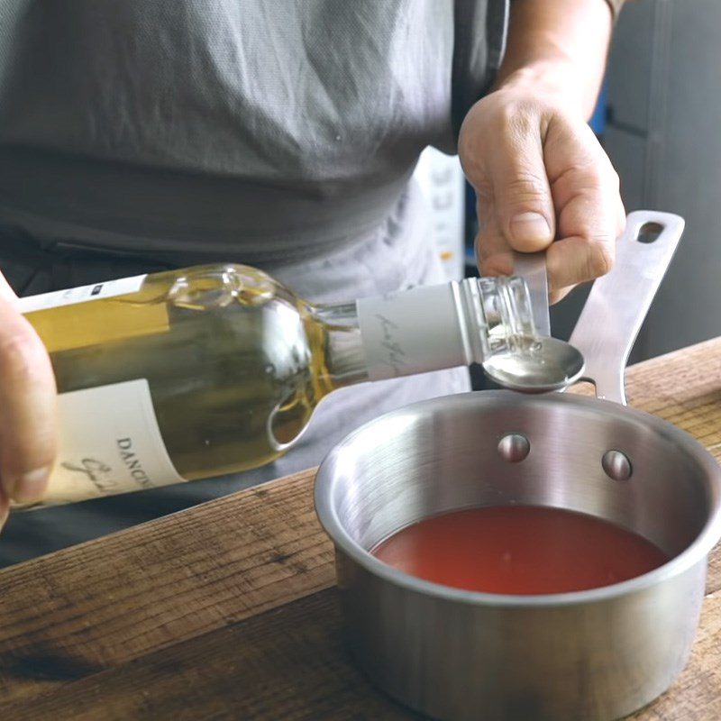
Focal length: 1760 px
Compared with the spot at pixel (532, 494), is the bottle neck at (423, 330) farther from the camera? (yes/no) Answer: No
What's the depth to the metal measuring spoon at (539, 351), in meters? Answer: Roughly 0.725 meters
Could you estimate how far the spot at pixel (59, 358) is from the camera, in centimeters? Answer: Roughly 65.8 centimeters
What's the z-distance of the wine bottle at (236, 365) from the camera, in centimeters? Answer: Roughly 66.7 centimeters
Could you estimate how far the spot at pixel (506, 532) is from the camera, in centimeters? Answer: Roughly 70.2 centimeters
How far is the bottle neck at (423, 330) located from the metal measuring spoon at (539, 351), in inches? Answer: Roughly 4.0 inches
